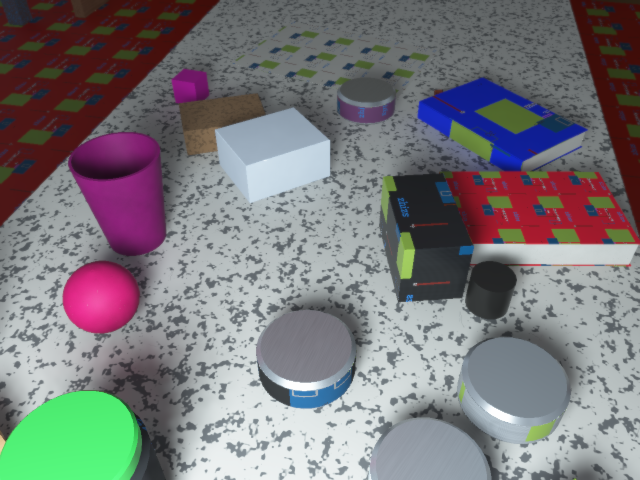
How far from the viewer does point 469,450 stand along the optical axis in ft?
1.361

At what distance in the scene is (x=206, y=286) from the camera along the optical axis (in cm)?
58.7

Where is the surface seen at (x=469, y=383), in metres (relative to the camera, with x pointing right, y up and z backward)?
(0.119, -0.114, -0.458)

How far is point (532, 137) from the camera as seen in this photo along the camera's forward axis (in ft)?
2.443

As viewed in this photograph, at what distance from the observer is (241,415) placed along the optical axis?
0.477 m

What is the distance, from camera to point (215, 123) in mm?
758

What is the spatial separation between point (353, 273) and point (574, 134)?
1.224ft

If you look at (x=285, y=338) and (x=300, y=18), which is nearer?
(x=285, y=338)

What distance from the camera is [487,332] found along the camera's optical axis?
54.0 centimetres

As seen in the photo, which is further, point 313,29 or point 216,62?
point 313,29

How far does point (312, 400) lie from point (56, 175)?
0.474 meters

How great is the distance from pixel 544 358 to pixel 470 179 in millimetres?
256

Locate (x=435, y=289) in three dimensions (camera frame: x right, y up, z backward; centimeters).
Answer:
(11.2, -4.8, -56.0)

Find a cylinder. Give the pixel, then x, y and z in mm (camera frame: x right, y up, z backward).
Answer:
(490, 289), at (156, -45, -530)

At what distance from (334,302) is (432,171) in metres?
0.258

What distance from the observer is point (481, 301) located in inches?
21.29

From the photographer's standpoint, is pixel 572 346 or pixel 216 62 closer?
pixel 572 346

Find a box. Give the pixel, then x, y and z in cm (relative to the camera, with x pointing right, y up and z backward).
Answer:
(215, 117), at (-13.9, 16.3, -76.9)

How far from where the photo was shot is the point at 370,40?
1.044m
